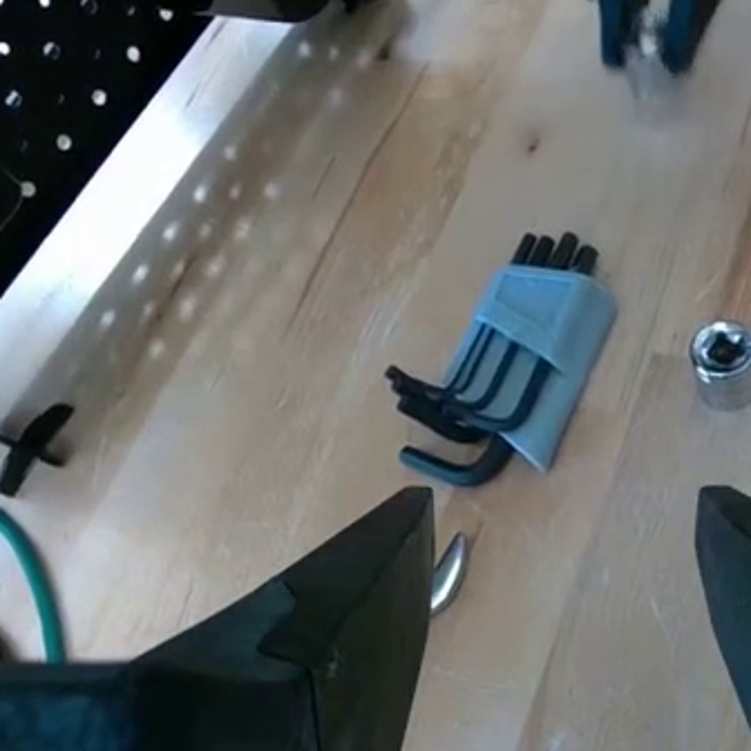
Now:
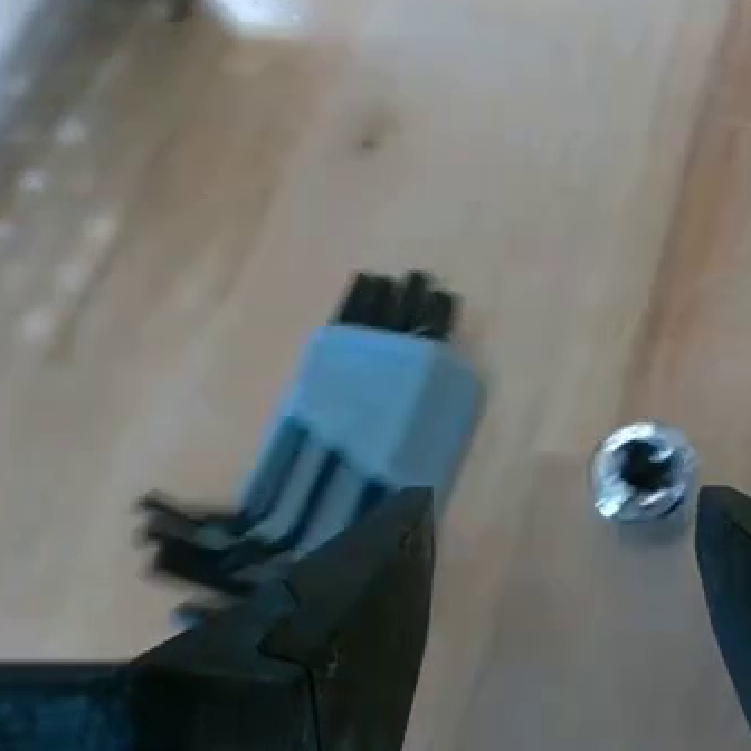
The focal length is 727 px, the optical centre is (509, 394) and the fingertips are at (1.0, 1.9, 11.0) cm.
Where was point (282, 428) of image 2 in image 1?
[476, 331]
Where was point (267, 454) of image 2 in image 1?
[465, 348]
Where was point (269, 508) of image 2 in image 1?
[468, 382]
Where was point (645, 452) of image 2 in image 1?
[728, 337]
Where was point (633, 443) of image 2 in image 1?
[719, 333]
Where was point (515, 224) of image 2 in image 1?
[638, 201]
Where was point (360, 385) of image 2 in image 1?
[533, 302]
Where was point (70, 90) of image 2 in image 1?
[304, 112]
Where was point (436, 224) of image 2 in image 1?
[581, 202]
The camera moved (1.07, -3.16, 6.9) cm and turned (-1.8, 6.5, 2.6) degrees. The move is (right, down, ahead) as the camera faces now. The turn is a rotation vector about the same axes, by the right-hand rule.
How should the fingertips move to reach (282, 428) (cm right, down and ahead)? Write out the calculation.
Match in image 1: (476, 331)
Lens distortion: small
With the camera's turn undone = (476, 331) rotated by (1.8, -6.5, -2.6) degrees = (389, 310)
Disparity in y = 310 - 428 = -118 px
Pixels from centre = 310 - 394 = -84 px
Depth = (focal length * move down - pixels from centre * move ahead) / disparity = (727 * (-3.16) - (-84) * 6.9) / (-118) = (-2297.32 - (-579.6)) / (-118) = -1717.72 / (-118) = 14.6 cm
Right of the camera = (x - centre x) * depth / focal length = (282 - 509) * 14.6 / 727 = -4.6 cm
Down from the camera = (y - centre y) * depth / focal length = (428 - 394) * 14.6 / 727 = 0.7 cm
From the fingertips = (right, down, depth) - fingertips = (-4.6, 0.7, 14.6) - (1.0, 1.9, 11.0) = (-5.6, -1.2, 3.6) cm
Would closing now pinch that exact spot? no
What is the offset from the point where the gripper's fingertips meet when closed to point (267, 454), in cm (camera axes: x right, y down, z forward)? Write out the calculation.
Match in image 1: (465, 348)
Lens distortion: small
With the camera's turn undone = (465, 348) rotated by (1.8, -6.5, -2.6) degrees = (378, 328)
Disparity in y = 328 - 454 = -126 px
Pixels from centre = 328 - 394 = -66 px
Depth = (focal length * move down - pixels from centre * move ahead) / disparity = (727 * (-3.16) - (-66) * 6.9) / (-126) = (-2297.32 - (-455.4)) / (-126) = -1841.92 / (-126) = 14.6 cm
Right of the camera = (x - centre x) * depth / focal length = (267 - 509) * 14.6 / 727 = -4.9 cm
Down from the camera = (y - centre y) * depth / focal length = (454 - 394) * 14.6 / 727 = 1.2 cm
From the fingertips = (right, down, depth) - fingertips = (-4.9, 1.2, 14.6) - (1.0, 1.9, 11.0) = (-5.9, -0.7, 3.6) cm
Would closing now pinch that exact spot? no
